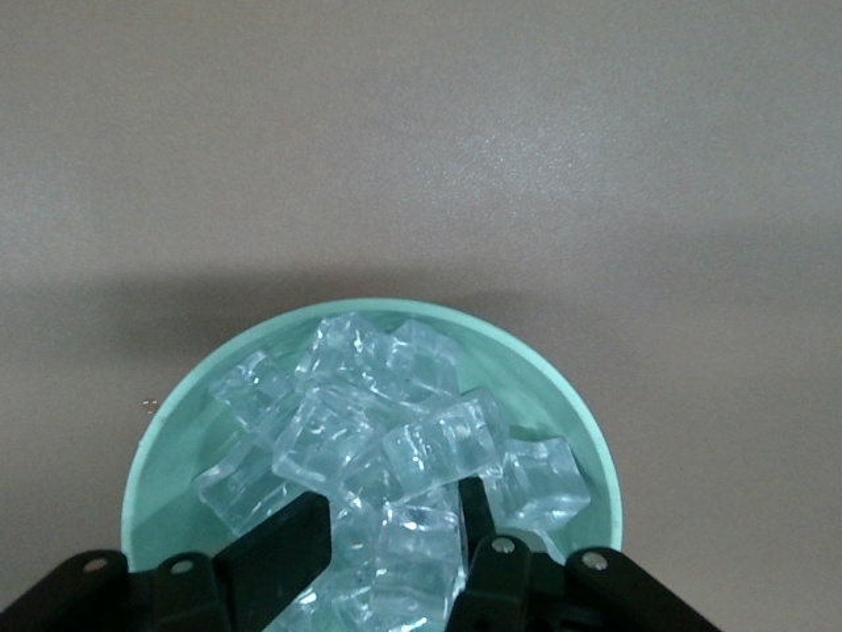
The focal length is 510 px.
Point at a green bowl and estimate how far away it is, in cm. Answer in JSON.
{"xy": [191, 431], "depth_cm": 14.5}
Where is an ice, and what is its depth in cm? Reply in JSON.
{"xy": [540, 493], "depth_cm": 15.3}
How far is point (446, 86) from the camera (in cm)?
16.9
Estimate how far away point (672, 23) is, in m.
0.170
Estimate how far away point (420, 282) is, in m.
0.179
